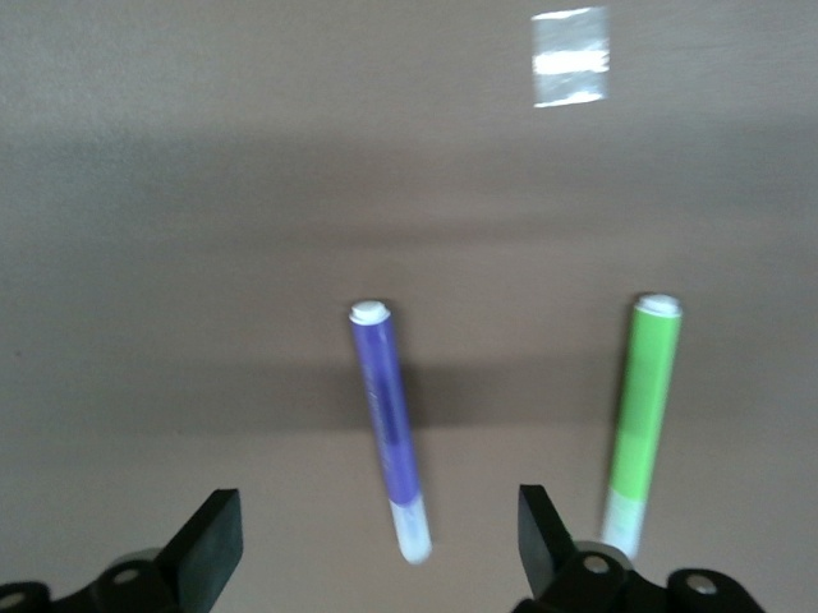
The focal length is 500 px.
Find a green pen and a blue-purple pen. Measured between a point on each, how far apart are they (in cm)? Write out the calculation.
Green pen: at (657, 312), depth ≈ 20.2 cm
Blue-purple pen: at (371, 316), depth ≈ 20.2 cm
Offset across the image ≈ 11.7 cm
Depth offset = 20.2 − 20.2 = 0.0 cm
Distance = √(offset across the image² + depth offset²) = √(11.7² + 0.0²) = 11.7 cm
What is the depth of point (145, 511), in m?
0.244
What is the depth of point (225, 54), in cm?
17.3
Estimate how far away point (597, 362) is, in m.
0.217
